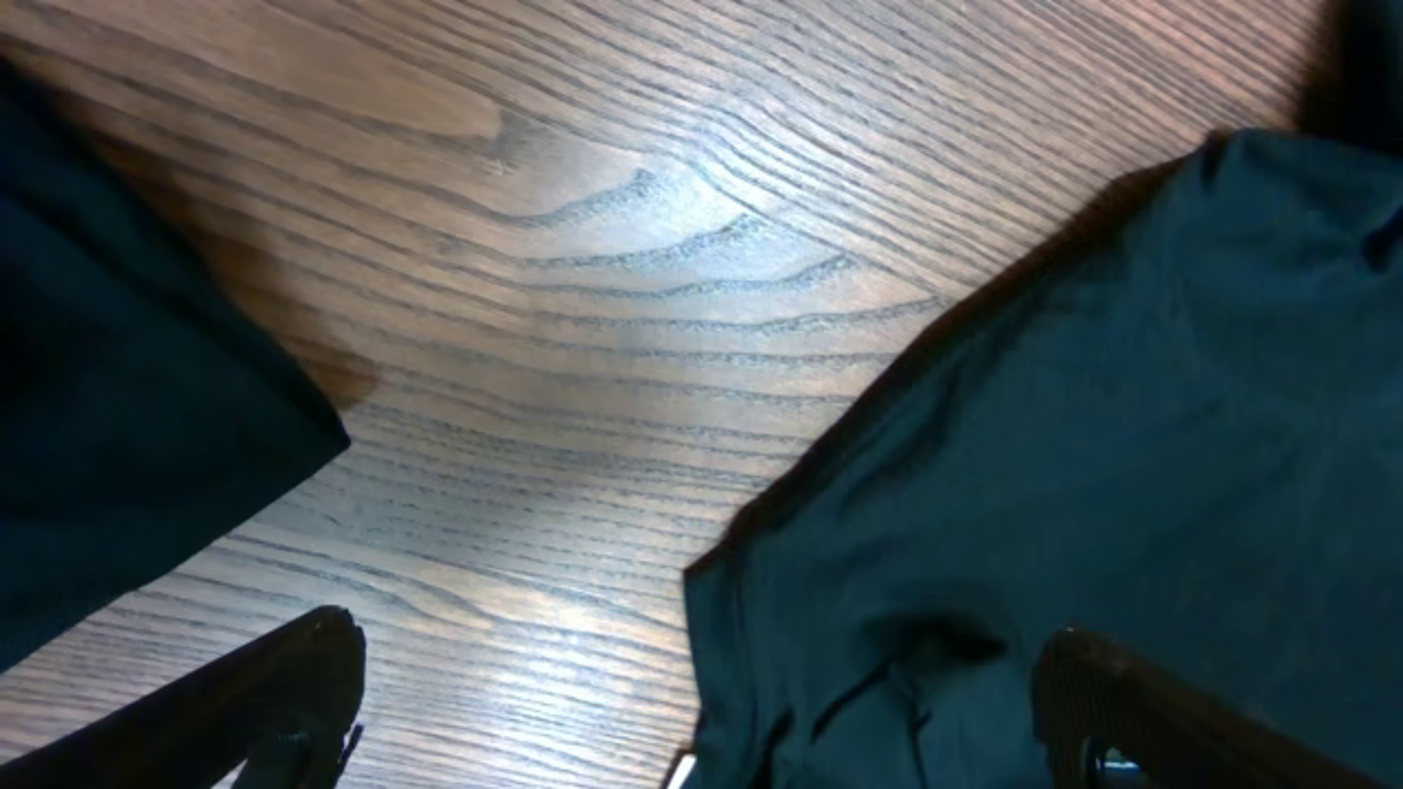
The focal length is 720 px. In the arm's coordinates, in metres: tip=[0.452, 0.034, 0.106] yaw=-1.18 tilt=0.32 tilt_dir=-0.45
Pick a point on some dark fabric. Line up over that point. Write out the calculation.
Dark fabric: at (167, 424)
Going straight down, the gripper lands at: (607, 419)
Offset right in the picture ~ -0.098 m
Offset up in the picture ~ 0.011 m
Picture right, in the arm's axes = (cos(yaw), sin(yaw)) = (cos(-1.18), sin(-1.18)) = (0.381, -0.925)
Picture up, in the arm's axes = (-sin(yaw), cos(yaw)) = (0.925, 0.381)
Move = offset right * picture right + offset up * picture up = -0.098 * (0.381, -0.925) + 0.011 * (0.925, 0.381) = (-0.027, 0.095) m
Goal = tip + move = (0.452, 0.034) + (-0.027, 0.095) = (0.425, 0.129) m
Distance to move = sqrt((-0.027)**2 + 0.095**2) = 0.099 m
Lined up to begin with (within 0.02 m)? 0.099 >= 0.02, so no
